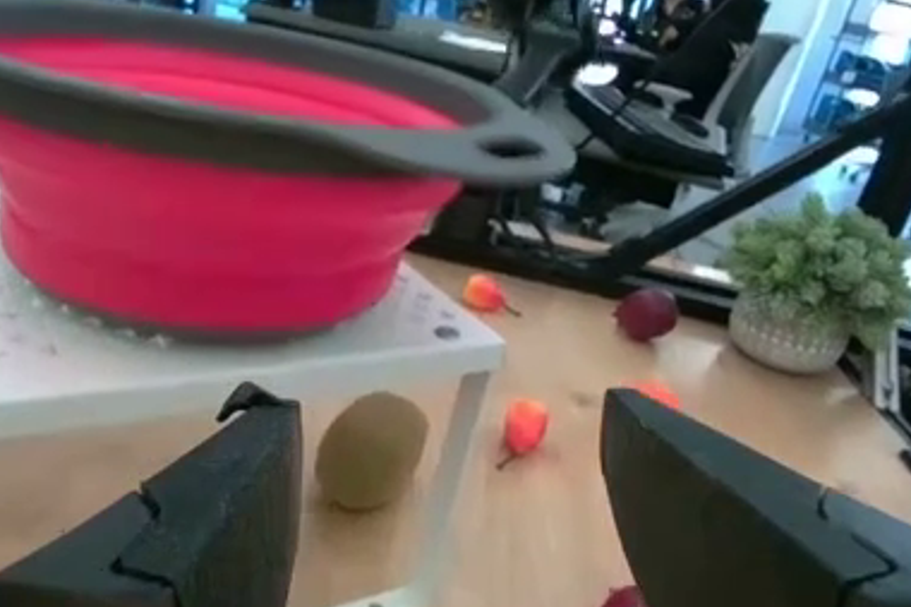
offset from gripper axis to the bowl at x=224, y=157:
1.8 inches to the left and 0.8 inches up
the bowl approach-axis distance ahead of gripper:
3.4 inches
